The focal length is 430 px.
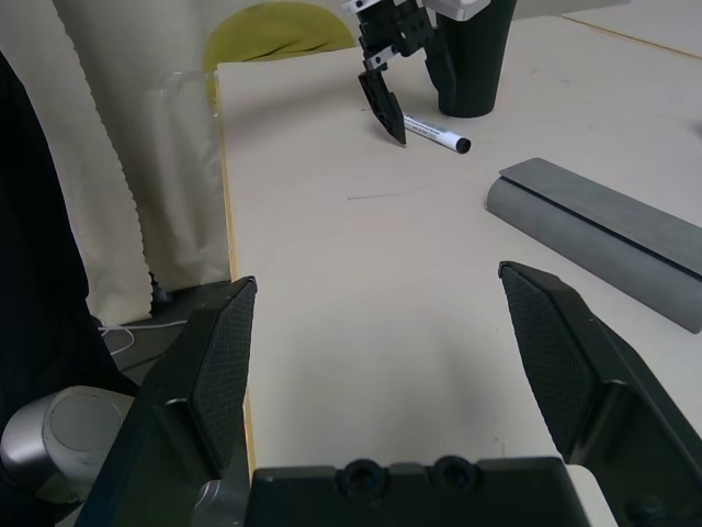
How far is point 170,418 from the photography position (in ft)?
0.26

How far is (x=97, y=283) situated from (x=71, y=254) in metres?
0.76

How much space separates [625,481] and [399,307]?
188 mm

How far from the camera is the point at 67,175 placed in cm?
106.5

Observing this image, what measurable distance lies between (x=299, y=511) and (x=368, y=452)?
150mm

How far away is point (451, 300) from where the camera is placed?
0.27 meters

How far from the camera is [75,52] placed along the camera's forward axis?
37.11 inches

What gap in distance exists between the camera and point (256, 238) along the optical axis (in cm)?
33.1

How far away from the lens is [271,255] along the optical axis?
1.034 ft

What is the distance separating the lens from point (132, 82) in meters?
1.04

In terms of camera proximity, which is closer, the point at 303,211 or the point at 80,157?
the point at 303,211

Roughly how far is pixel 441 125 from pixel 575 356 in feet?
1.35

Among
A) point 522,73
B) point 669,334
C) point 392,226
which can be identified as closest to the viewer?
point 669,334

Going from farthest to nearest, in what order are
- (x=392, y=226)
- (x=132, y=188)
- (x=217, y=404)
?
1. (x=132, y=188)
2. (x=392, y=226)
3. (x=217, y=404)

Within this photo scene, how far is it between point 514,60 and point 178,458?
0.66 metres

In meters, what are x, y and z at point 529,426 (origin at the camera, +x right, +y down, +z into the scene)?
(0.087, 0.077, 0.201)

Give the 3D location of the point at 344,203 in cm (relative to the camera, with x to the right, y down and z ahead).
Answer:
(0.0, -4.9, 35.9)

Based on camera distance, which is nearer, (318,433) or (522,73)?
(318,433)

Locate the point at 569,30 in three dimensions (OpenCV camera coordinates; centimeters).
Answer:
(36.5, -37.7, 69.0)

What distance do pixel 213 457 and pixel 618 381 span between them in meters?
0.08

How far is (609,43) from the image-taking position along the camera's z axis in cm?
62.1

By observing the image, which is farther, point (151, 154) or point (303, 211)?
point (151, 154)

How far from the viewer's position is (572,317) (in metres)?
0.09
